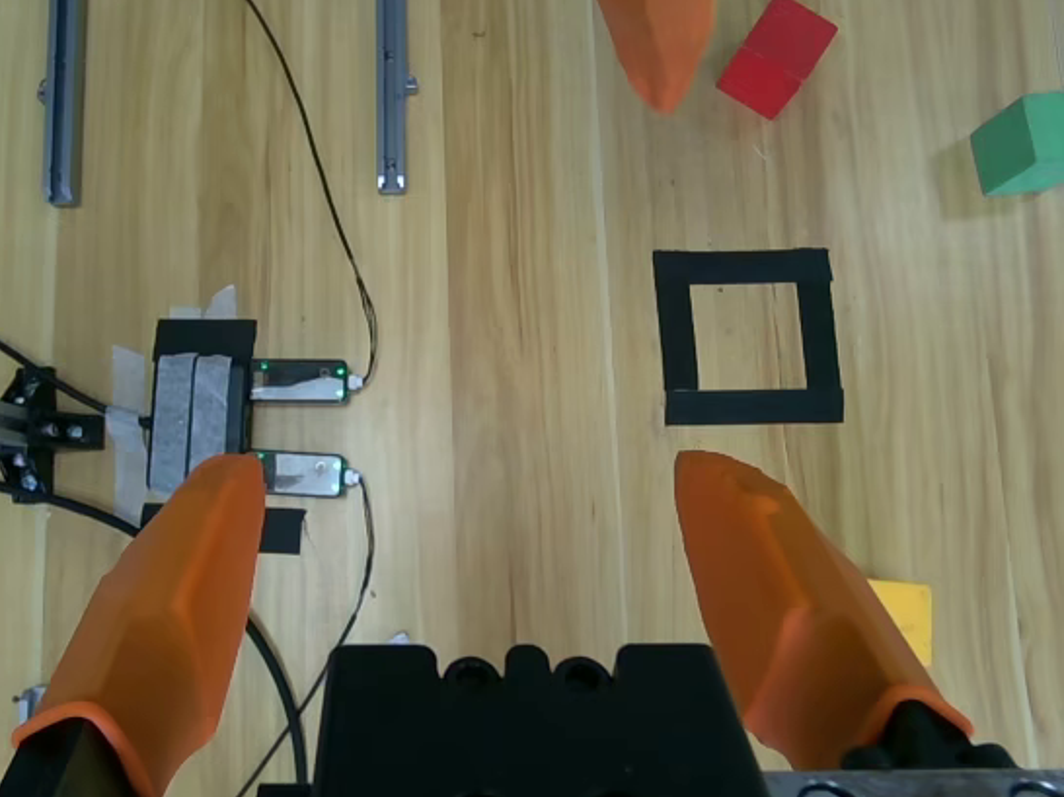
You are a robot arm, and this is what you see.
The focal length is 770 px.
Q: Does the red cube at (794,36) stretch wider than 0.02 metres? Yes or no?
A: yes
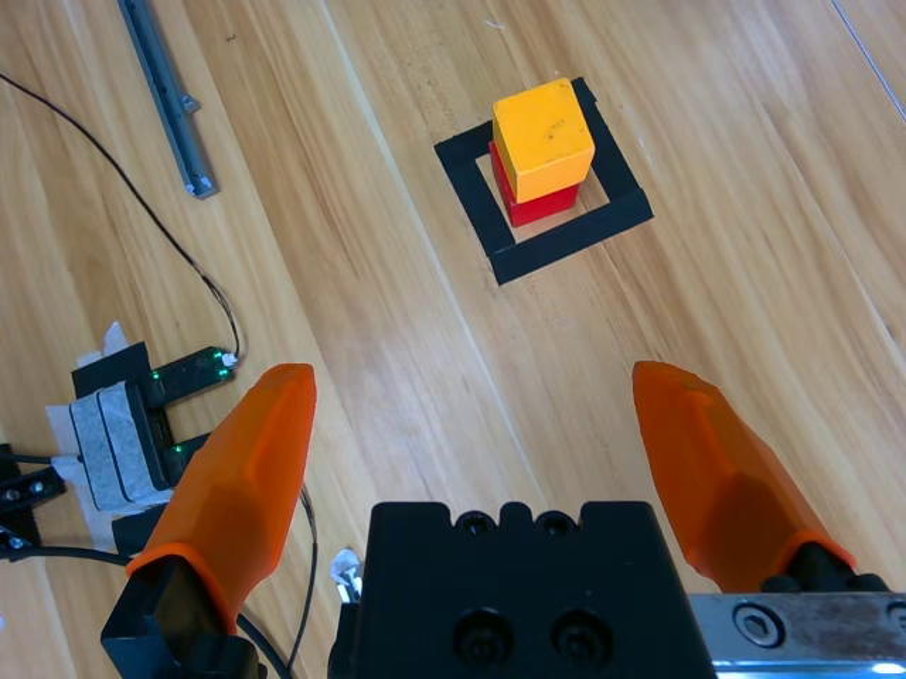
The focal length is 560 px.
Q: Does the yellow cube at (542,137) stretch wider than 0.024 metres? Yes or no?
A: yes
